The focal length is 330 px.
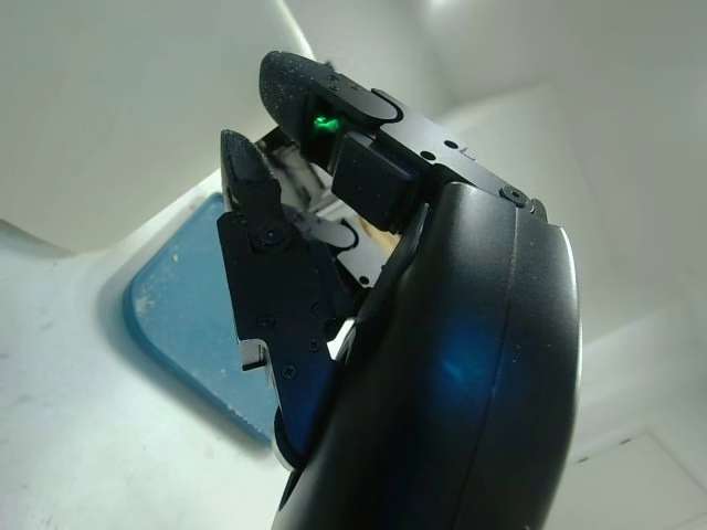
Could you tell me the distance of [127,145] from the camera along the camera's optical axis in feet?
0.495

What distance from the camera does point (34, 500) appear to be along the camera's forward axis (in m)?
0.119

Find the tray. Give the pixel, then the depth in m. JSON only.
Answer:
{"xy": [178, 299], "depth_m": 0.231}

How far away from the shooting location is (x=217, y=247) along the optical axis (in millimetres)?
307

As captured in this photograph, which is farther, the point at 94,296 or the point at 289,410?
the point at 94,296

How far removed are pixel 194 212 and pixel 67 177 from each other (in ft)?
0.494

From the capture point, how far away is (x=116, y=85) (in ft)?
0.435

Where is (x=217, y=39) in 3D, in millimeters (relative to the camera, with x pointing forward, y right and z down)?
(132, -50, -88)

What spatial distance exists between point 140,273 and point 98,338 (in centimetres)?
5.0

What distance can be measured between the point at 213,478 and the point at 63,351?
10.8 cm

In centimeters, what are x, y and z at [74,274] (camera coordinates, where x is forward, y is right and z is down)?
(18.0, -14.6, 0.8)

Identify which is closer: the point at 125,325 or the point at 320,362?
the point at 320,362

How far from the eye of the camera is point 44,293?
163 mm

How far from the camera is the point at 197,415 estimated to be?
0.202 metres

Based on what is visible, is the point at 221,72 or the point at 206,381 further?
the point at 206,381

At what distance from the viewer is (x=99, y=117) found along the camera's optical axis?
139 mm

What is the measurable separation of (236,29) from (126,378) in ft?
0.582

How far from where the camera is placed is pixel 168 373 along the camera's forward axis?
20.0 cm
